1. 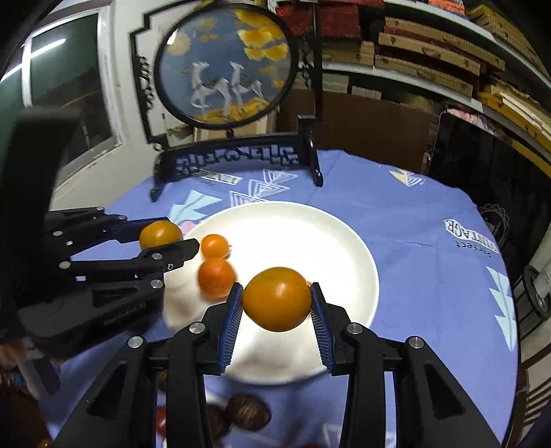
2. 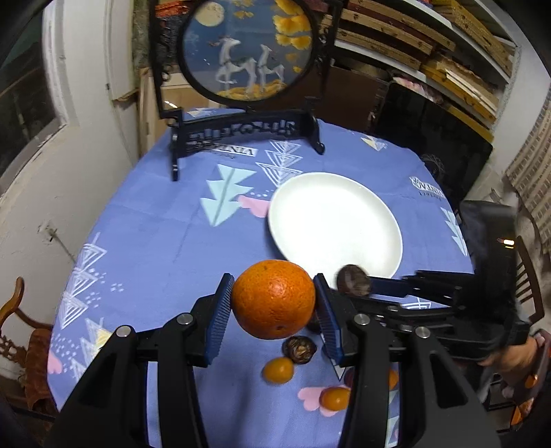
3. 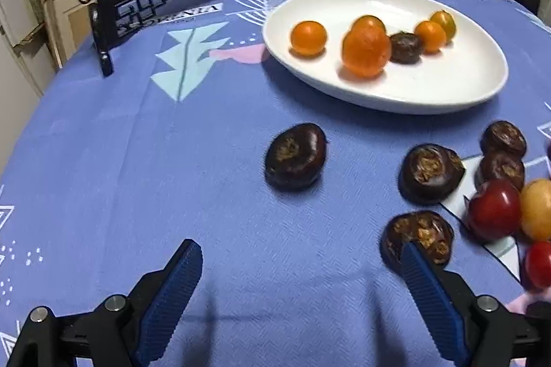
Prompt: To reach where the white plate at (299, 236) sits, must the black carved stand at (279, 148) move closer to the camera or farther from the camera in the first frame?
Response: Closer.

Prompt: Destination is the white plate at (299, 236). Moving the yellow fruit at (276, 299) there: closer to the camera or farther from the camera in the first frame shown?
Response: Farther.

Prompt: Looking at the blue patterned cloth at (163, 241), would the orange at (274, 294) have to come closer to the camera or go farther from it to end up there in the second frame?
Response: Farther.

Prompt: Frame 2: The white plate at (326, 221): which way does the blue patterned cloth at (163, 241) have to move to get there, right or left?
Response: Right.

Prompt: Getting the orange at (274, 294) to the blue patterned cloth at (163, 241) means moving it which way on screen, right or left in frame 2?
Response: Left.

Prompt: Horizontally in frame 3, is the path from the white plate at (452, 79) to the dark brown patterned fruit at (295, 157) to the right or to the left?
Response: Left.

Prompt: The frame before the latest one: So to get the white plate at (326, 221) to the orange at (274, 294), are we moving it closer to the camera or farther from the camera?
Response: Closer.

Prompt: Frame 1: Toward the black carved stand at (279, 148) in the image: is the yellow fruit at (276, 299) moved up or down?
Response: Up.

